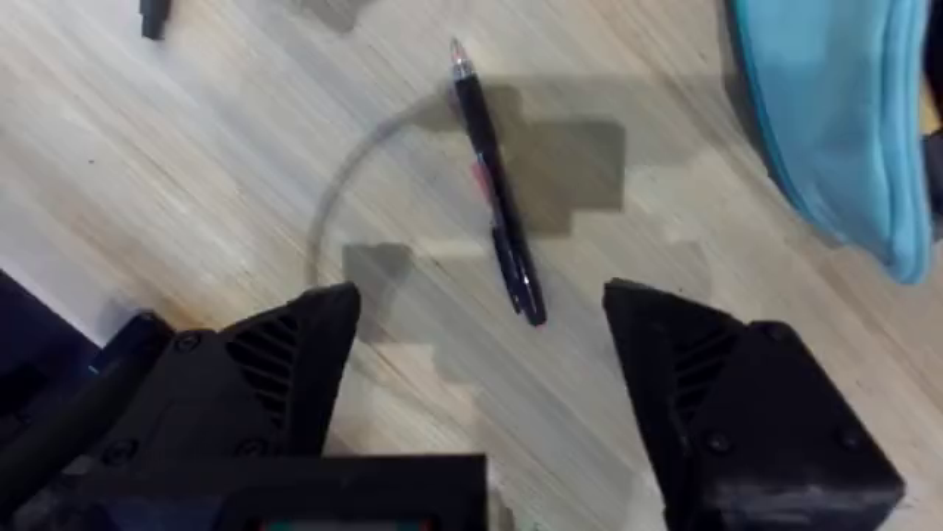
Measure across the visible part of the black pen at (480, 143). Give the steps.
Physical size ≈ 14.3 cm
Opposite edges: (451, 42), (534, 324)
Size in the image = √((534 − 451)² + (324 − 42)²) = 294 px
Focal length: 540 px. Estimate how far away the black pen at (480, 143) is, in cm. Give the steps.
Depth = focal length × physical size / size in the image = 540 × 14.3 / 294 = 26.3 cm
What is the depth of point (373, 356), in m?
0.299
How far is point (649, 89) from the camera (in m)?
0.249
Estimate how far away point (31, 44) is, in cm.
25.7
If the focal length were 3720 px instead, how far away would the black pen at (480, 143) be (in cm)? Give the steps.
Depth = focal length × physical size / size in the image = 3720 × 14.3 / 294 = 180.9 cm
